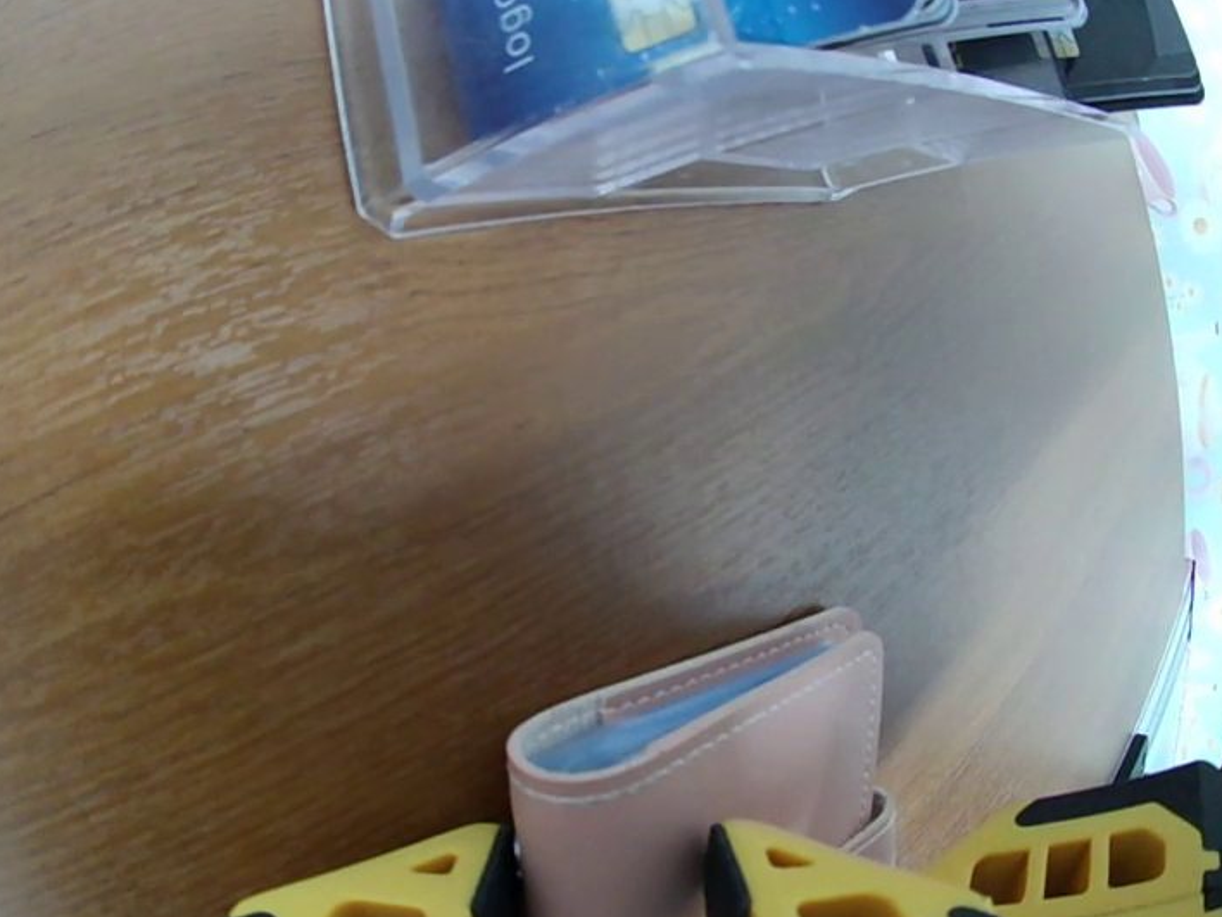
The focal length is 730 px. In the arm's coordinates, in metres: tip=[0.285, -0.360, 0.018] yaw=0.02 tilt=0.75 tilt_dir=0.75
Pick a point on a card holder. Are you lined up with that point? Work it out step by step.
Card holder: pixel (720, 767)
Spot straight below the gripper: (637, 837)
Gap right in the image ≈ 0.007 m
Gap up in the image ≈ 0.012 m
Image right, in the arm's axes = (cos(yaw), sin(yaw)) = (cos(0.02), sin(0.02)) = (1.000, 0.020)
Image up, in the arm's axes = (-sin(yaw), cos(yaw)) = (-0.020, 1.000)
Move = gap right · image right + gap up · image up = 0.007 · (1.000, 0.020) + 0.012 · (-0.020, 1.000) = (0.007, 0.012) m
Target = tip + move = (0.285, -0.360) + (0.007, 0.012) = (0.292, -0.348) m
Distance to move = √(0.007² + 0.012²) = 0.014 m
Lined up (within 0.02 m)? 0.014 < 0.02, so yes
